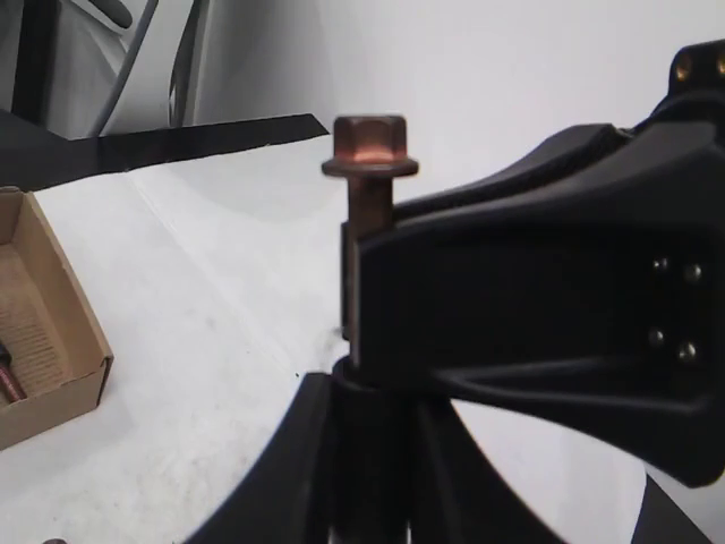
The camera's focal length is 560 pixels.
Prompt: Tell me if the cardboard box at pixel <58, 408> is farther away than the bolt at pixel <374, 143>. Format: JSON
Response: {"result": true}

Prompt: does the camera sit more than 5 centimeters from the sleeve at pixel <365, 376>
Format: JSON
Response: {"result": true}

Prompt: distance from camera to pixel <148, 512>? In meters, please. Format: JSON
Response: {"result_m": 0.300}

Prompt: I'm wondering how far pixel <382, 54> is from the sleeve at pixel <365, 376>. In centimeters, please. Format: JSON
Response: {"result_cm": 55.0}

